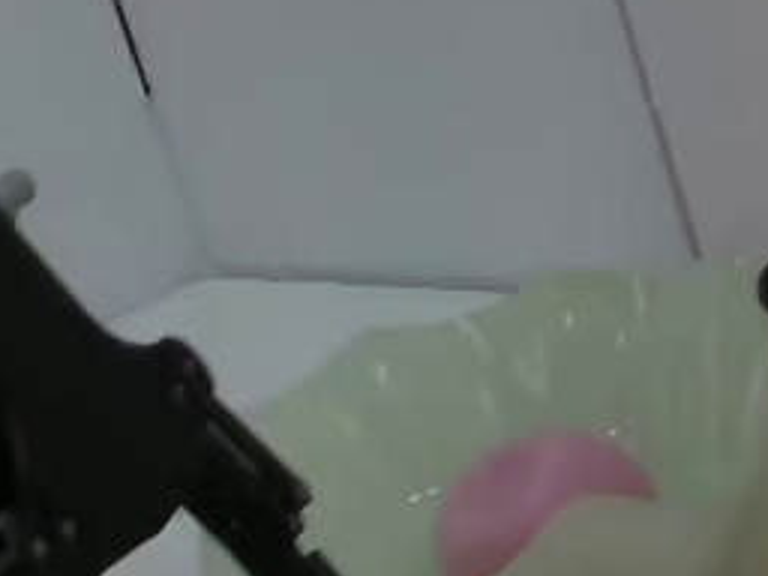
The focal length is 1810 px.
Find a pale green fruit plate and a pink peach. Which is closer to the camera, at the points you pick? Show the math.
Pale green fruit plate: pixel (667, 373), depth ≈ 62.3 cm
Pink peach: pixel (547, 499), depth ≈ 51.5 cm
Depths: 51.5 < 62.3
Closer: pink peach
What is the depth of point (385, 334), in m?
0.665
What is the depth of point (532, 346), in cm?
65.5
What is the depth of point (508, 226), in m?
0.856
